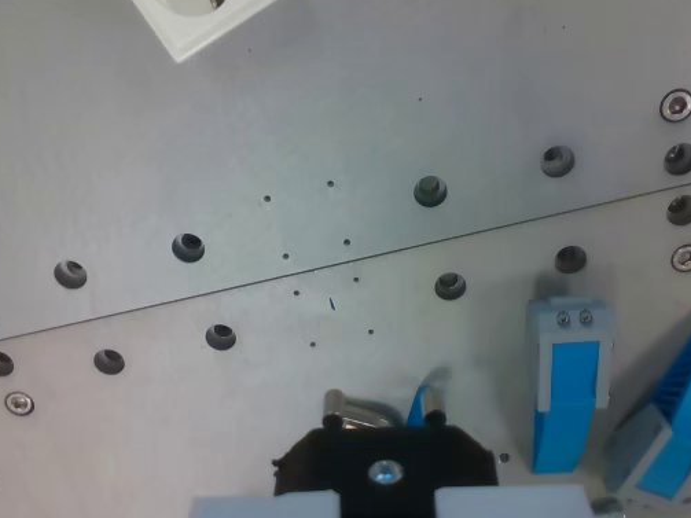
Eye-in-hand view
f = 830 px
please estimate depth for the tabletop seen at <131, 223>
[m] 0.469 metres
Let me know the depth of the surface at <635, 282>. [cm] 48.6 centimetres
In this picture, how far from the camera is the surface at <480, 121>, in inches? 17.5 inches
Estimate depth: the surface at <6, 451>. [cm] 53.3 centimetres
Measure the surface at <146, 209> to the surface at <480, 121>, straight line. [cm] 18.8 centimetres
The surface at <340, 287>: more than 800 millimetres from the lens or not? no
